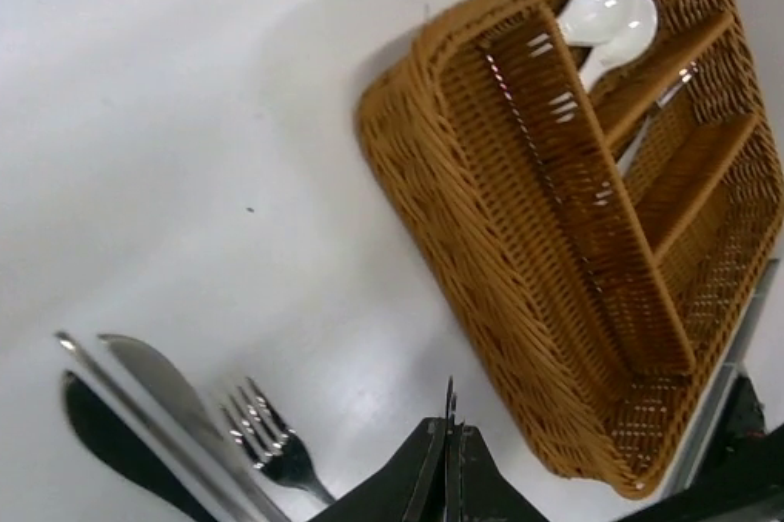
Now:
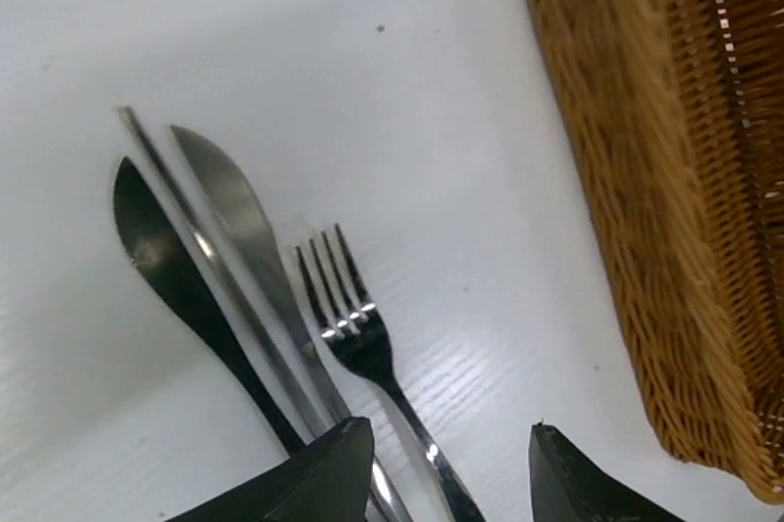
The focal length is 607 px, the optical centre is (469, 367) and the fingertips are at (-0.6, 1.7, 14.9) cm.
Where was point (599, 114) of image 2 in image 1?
[438, 233]
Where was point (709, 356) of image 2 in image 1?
[561, 403]
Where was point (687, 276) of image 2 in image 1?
[530, 350]
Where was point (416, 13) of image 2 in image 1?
[276, 191]
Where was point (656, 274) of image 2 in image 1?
[510, 346]
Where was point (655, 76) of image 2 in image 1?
[471, 212]
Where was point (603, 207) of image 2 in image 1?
[457, 299]
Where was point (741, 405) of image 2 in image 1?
[594, 433]
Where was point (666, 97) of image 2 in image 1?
[482, 225]
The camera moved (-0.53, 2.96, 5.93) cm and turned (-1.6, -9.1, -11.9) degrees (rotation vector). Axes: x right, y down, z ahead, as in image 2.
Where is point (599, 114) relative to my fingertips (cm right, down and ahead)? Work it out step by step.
Same point in image 1: (438, 233)
Lens distortion: small
Corrected for the turn = (438, 233) rotated by (1.6, 9.1, 11.9) degrees = (565, 221)
Disparity in y = 221 - 114 = 107 px
Pixels from centre = 221 - 367 = -146 px
Depth = (focal length * move down - pixels from centre * move ahead) / disparity = (607 * 2.96 - (-146) * 5.93) / 107 = (1796.72 - (-865.78)) / 107 = 2662.5 / 107 = 24.9 cm
Right of the camera = (x - centre x) * depth / focal length = (599 - 469) * 24.9 / 607 = 5.3 cm
Down from the camera = (y - centre y) * depth / focal length = (114 - 367) * 24.9 / 607 = -10.4 cm
Offset = (right, down, depth) - fingertips = (5.3, -10.4, 24.9) - (-0.6, 1.7, 14.9) = (5.9, -12.1, 10.0) cm
Would the fingertips close on that exact spot? no
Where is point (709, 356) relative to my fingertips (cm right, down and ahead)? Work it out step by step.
Same point in image 1: (561, 403)
Lens distortion: small
Corrected for the turn = (561, 403) rotated by (1.6, 9.1, 11.9) degrees = (654, 416)
Disparity in y = 416 - 356 = 60 px
Pixels from centre = 416 - 367 = 49 px
Depth = (focal length * move down - pixels from centre * move ahead) / disparity = (607 * 2.96 - 49 * 5.93) / 60 = (1796.72 - 290.57) / 60 = 1506.15 / 60 = 25.1 cm
Right of the camera = (x - centre x) * depth / focal length = (709 - 469) * 25.1 / 607 = 9.9 cm
Down from the camera = (y - centre y) * depth / focal length = (356 - 367) * 25.1 / 607 = -0.5 cm
Offset = (right, down, depth) - fingertips = (9.9, -0.5, 25.1) - (-0.6, 1.7, 14.9) = (10.5, -2.2, 10.2) cm
Would the fingertips close on that exact spot? no
